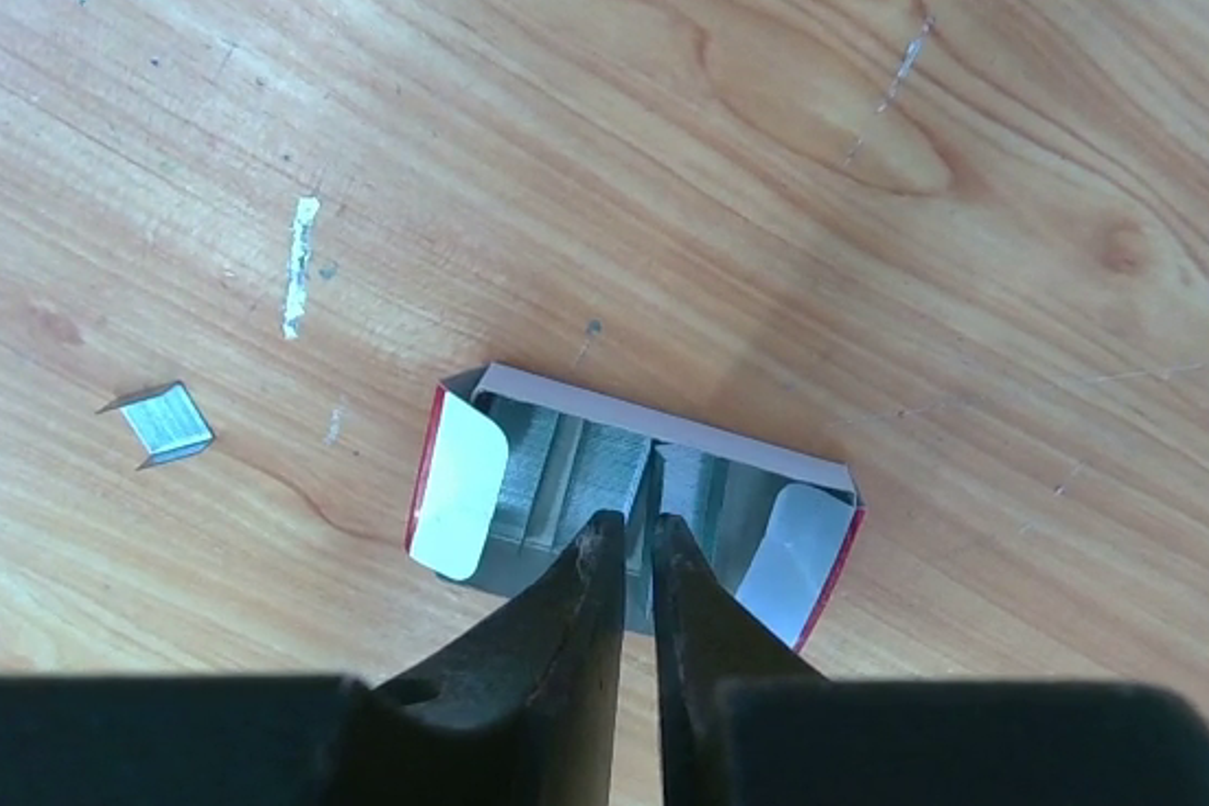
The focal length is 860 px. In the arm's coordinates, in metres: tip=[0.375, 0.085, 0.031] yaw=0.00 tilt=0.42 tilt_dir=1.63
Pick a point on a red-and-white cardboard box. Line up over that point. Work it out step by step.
Red-and-white cardboard box: pixel (528, 454)
Where the gripper would land: (642, 490)
Offset right in the picture ≈ -0.019 m
Offset up in the picture ≈ 0.013 m
Picture right, in the arm's axes = (cos(yaw), sin(yaw)) = (cos(0.00), sin(0.00)) = (1.000, 0.000)
Picture up, in the arm's axes = (-sin(yaw), cos(yaw)) = (0.000, 1.000)
Move = offset right × picture right + offset up × picture up = -0.019 × (1.000, 0.000) + 0.013 × (0.000, 1.000) = (-0.019, 0.013) m
New position = tip + move = (0.375, 0.085) + (-0.019, 0.013) = (0.356, 0.098) m
Length of the move = √((-0.019)² + 0.013²) = 0.023 m
Already lined up (within 0.02 m)? 0.023 ≥ 0.02, so no
